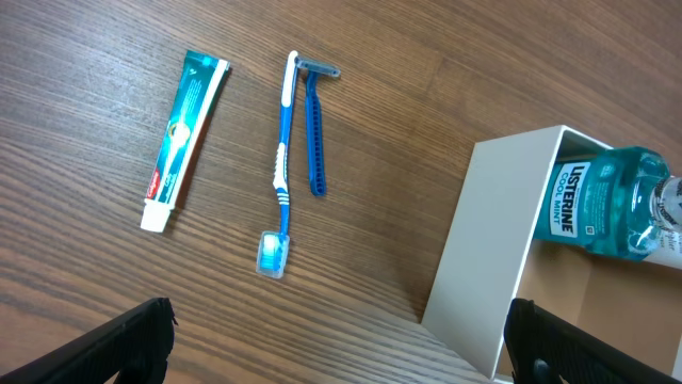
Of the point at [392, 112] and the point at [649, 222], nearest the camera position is the point at [649, 222].
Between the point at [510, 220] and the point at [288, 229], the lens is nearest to the point at [510, 220].
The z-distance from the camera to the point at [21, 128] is 25.1 centimeters.
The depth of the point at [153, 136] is 27.2 centimeters.
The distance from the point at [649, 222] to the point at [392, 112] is 20.2 centimeters.
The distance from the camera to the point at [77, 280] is 25.9 centimeters.
